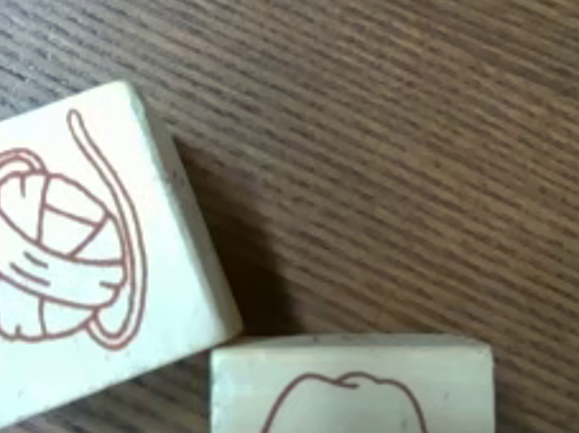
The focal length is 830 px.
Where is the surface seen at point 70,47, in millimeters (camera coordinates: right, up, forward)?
(-31, 24, 120)

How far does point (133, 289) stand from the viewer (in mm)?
87

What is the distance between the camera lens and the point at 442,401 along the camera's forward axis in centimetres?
8.5

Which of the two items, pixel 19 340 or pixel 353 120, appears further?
pixel 353 120

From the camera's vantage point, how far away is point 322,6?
120 mm

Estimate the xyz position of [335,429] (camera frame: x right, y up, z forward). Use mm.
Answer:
(5, -22, 85)

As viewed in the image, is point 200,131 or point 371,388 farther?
point 200,131

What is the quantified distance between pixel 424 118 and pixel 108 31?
4.6 centimetres

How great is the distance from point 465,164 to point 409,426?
0.046 metres

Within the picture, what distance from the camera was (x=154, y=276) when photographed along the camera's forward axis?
0.285 feet

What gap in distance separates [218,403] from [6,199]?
0.030 m

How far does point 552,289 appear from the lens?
0.116 metres

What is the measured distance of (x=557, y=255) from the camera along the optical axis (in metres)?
0.116

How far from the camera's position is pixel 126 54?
0.392 ft

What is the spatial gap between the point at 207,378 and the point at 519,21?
0.068m

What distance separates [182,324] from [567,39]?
71 mm

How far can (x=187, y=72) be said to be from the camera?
0.119m

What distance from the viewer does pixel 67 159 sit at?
88mm

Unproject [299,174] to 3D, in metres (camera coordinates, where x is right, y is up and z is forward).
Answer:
(0.002, 0.006, 0.118)
